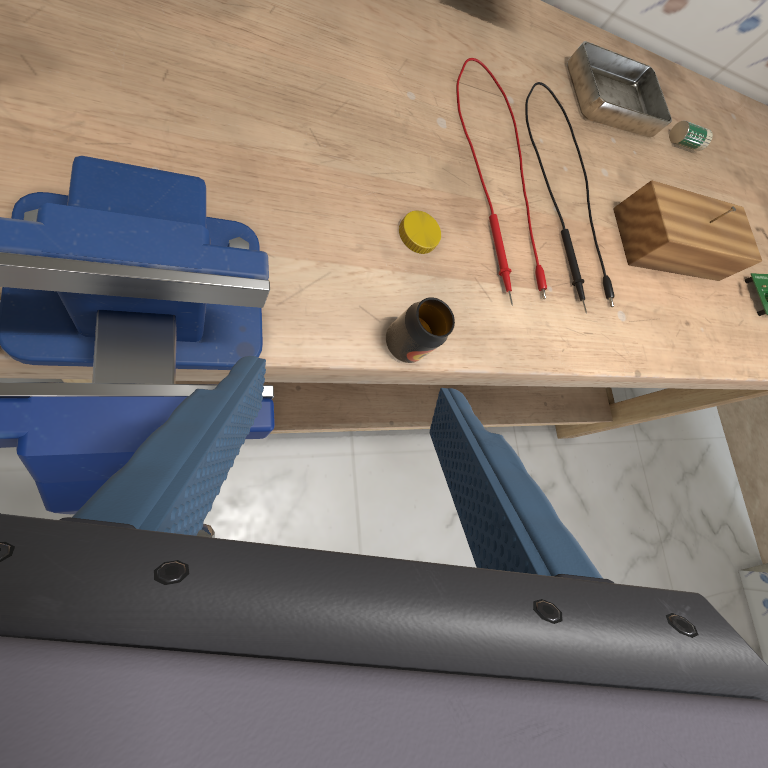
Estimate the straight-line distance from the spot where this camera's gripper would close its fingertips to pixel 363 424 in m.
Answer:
0.878

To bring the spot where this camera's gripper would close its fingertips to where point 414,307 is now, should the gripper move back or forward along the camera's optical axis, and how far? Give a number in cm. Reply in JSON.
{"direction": "forward", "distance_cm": 17.8}

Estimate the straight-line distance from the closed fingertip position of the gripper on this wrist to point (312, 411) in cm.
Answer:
84.6

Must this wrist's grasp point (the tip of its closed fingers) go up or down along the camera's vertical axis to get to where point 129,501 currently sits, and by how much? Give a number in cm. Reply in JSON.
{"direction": "down", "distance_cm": 1.8}

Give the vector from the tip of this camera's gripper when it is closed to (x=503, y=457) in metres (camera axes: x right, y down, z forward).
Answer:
(0.054, 0.018, -0.059)

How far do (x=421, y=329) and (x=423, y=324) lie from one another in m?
0.052

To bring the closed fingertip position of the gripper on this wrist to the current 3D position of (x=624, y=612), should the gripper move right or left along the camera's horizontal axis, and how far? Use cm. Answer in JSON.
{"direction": "right", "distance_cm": 5.6}

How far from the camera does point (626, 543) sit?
1625 millimetres

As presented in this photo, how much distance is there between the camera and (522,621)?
70 mm

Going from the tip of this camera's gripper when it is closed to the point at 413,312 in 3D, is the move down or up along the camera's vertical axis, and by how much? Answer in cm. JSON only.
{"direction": "up", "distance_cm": 6.6}

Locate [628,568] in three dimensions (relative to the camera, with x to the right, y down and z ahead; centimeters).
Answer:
(86.6, 65.4, 159.7)

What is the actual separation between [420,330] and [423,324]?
0.051 metres

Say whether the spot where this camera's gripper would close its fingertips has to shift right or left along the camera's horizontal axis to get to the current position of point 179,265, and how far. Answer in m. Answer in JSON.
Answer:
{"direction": "left", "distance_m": 0.093}

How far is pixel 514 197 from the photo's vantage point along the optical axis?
1.814 feet

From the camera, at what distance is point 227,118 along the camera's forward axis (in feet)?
1.383

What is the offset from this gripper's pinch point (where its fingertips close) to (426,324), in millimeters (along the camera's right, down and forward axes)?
(55, -62, 215)

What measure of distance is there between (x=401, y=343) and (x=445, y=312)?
4.7 centimetres

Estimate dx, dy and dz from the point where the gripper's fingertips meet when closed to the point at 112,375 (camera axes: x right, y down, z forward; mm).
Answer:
(-146, -11, 61)

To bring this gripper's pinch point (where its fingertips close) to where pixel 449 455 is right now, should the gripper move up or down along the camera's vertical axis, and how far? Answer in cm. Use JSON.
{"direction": "down", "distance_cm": 2.2}

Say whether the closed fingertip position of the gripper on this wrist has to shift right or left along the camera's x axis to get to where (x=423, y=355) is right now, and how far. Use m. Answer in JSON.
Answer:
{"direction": "right", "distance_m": 0.051}
